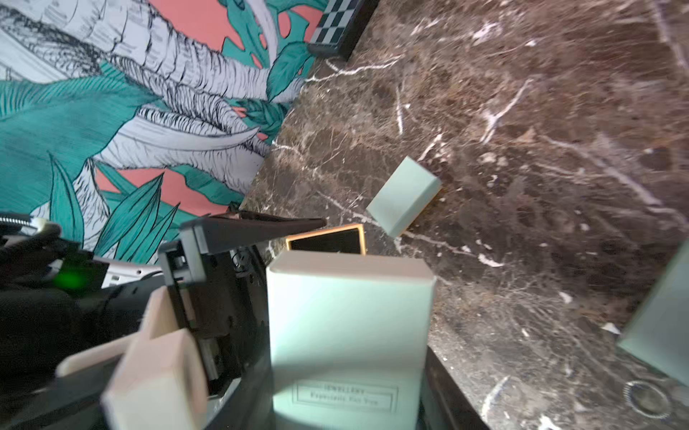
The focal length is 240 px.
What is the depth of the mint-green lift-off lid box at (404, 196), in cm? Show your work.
True size ≈ 7.9 cm
Edge pixels: (381, 226), (425, 169)
Size in pixels = √((425 − 381)² + (226 − 169)²) = 72 px
Distance = focal length × true size / size in pixels = 240 × 7.9 / 72 = 26.3 cm
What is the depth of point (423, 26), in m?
0.371
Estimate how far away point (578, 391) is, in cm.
17.4
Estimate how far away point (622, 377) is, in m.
0.162
